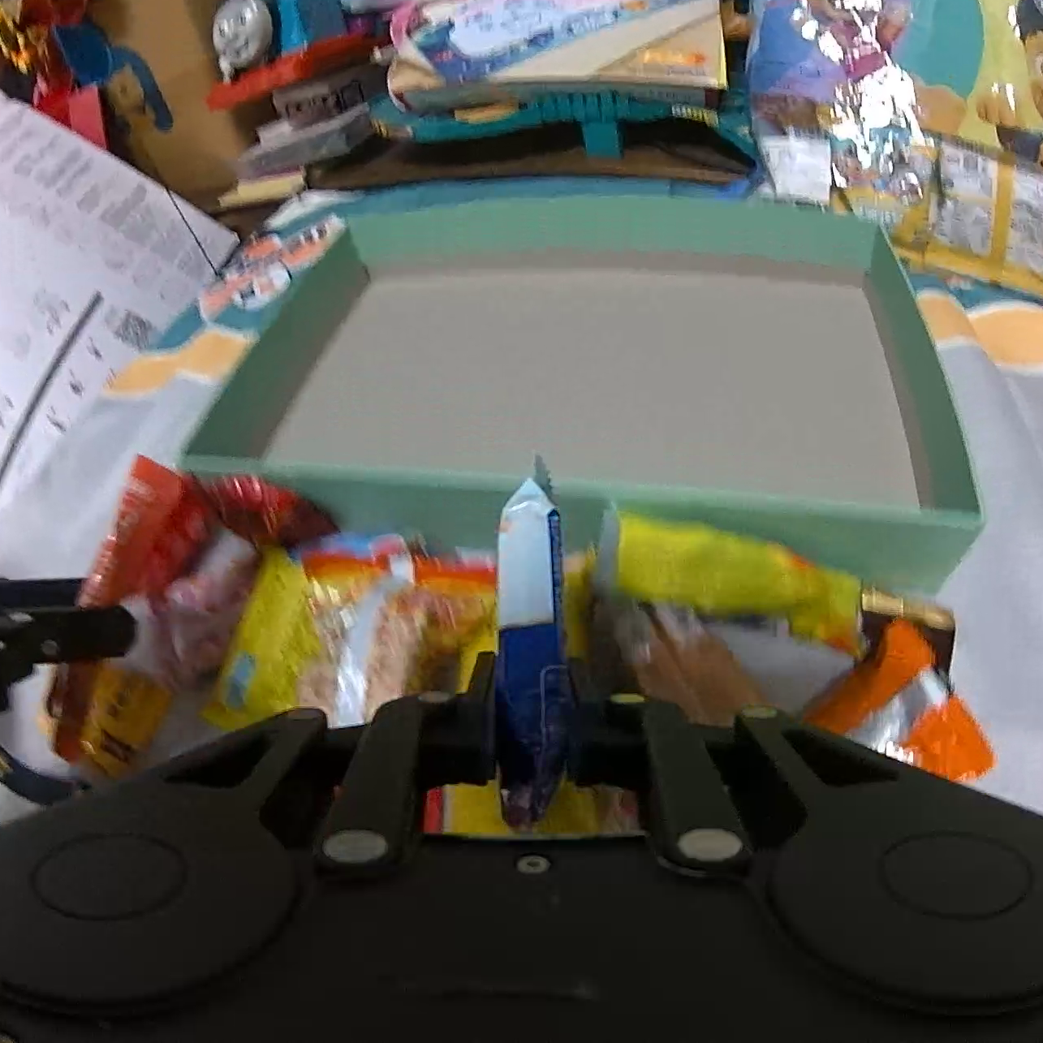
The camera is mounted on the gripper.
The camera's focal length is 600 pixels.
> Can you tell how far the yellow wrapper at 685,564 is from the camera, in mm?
Around 196 millimetres
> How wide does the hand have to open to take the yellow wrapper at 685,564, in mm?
Around 28 millimetres
